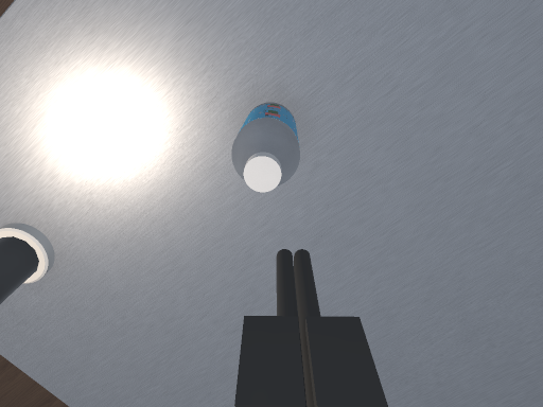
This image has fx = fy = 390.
Question: What's the distance to the bottle at x=264, y=143 from the camera position? In inches, please. Round it. Reply in plain English.
Answer: 13 inches from the camera.

Question: What's the distance to the point at x=432, y=157 from the camera position? In inches, please. Round it. Reply in plain English.
Answer: 20 inches from the camera.

Question: What's the distance to the point at x=330, y=234 from the camera position? In inches, please. Round it. Reply in plain English.
Answer: 21 inches from the camera.

Question: What's the distance to the point at x=93, y=371 from the camera position? In inches, please. Round it. Reply in plain English.
Answer: 25 inches from the camera.

Question: What's the distance to the point at x=38, y=200 from the camera position? In inches, please. Round it. Reply in plain English.
Answer: 21 inches from the camera.

Question: What's the distance to the point at x=174, y=397 from the camera position? In inches, please. Round it. Reply in plain English.
Answer: 26 inches from the camera.

Question: What distance separates the point at x=108, y=51 from the camera? In inches, please. Round it. Reply in plain English.
Answer: That's 18 inches.

Question: Quick one: depth of the point at x=111, y=52? In inches, please. Round it. Reply in plain English.
Answer: The camera is 18 inches from the point at x=111, y=52.

